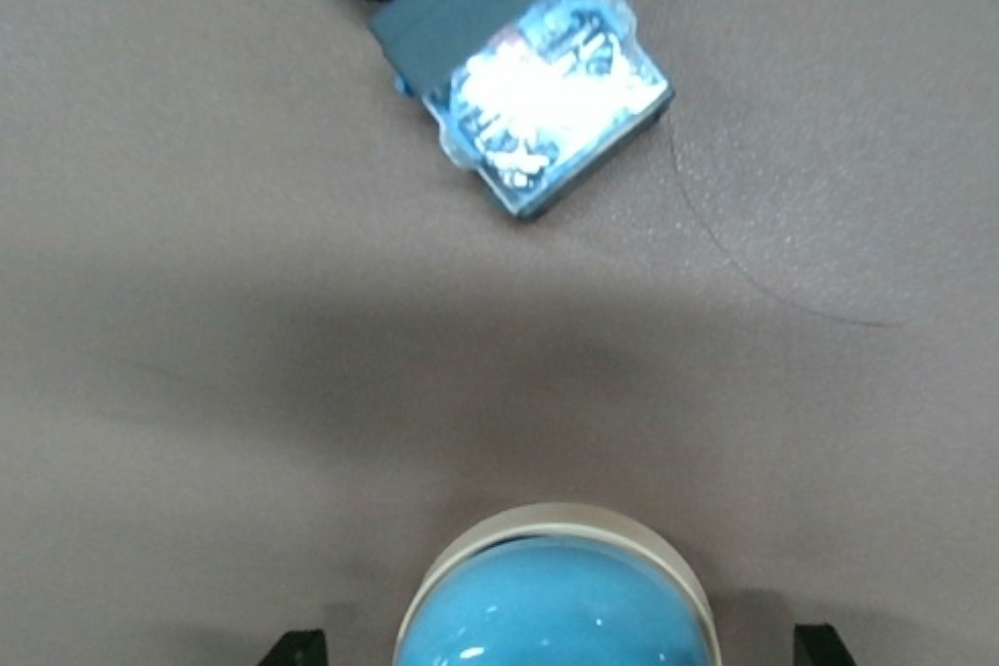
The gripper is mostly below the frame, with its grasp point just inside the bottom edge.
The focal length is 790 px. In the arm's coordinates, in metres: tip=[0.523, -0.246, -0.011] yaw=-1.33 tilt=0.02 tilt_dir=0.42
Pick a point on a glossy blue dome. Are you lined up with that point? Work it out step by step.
Glossy blue dome: pixel (564, 628)
Spot straight below the gripper: (561, 642)
Gap right in the picture: about 0.003 m
Gap up in the picture: about 0.019 m
Picture right, in the arm's axes = (cos(yaw), sin(yaw)) = (cos(-1.33), sin(-1.33)) = (0.238, -0.971)
Picture up, in the arm's axes = (-sin(yaw), cos(yaw)) = (0.971, 0.238)
Move = gap right * picture right + gap up * picture up = 0.003 * (0.238, -0.971) + 0.019 * (0.971, 0.238) = (0.019, 0.002) m
Goal = tip + move = (0.523, -0.246) + (0.019, 0.002) = (0.542, -0.244) m
Distance to move = sqrt(0.019^2 + 0.002^2) = 0.019 m
Lined up (within 0.02 m)? 0.019 < 0.02, so yes
